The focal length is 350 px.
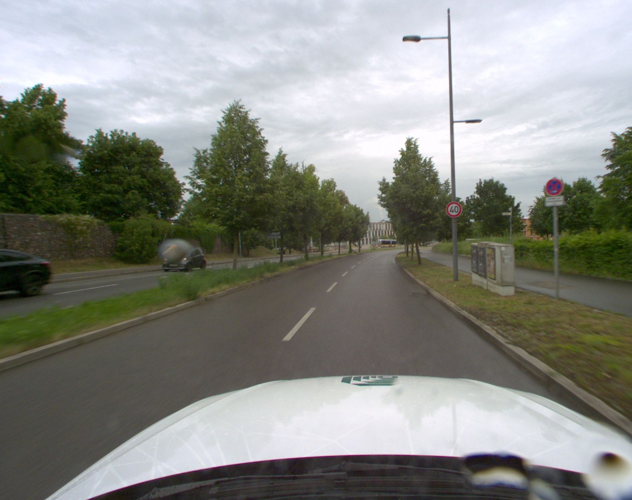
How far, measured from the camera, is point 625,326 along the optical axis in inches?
189

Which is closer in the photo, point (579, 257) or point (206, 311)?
point (206, 311)

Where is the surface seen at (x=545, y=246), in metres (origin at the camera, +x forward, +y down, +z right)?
(14.73, -0.16, 10.72)

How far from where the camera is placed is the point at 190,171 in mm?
15506

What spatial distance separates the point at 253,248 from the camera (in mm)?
49677

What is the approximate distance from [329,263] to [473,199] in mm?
21182

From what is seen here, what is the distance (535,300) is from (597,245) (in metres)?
5.89

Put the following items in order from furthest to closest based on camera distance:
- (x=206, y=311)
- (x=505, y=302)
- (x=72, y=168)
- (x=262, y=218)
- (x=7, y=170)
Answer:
1. (x=72, y=168)
2. (x=7, y=170)
3. (x=262, y=218)
4. (x=206, y=311)
5. (x=505, y=302)

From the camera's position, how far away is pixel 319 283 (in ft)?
47.9

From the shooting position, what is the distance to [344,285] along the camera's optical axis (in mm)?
13169

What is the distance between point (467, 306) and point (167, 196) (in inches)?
1401

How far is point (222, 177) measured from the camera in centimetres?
1528

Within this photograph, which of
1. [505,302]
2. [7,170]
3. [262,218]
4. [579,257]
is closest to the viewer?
[505,302]

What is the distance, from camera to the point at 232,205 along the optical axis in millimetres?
15212

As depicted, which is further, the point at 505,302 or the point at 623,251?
the point at 623,251

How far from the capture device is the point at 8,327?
23.0 ft

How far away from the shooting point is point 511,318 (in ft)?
19.1

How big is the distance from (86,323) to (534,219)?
6163cm

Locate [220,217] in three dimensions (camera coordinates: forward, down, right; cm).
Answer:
(1497, -133, -382)

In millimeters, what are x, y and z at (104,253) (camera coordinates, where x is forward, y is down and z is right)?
(29015, 232, -15739)

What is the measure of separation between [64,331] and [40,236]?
2169 cm

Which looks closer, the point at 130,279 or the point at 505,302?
the point at 505,302

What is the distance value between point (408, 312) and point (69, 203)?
31347 millimetres
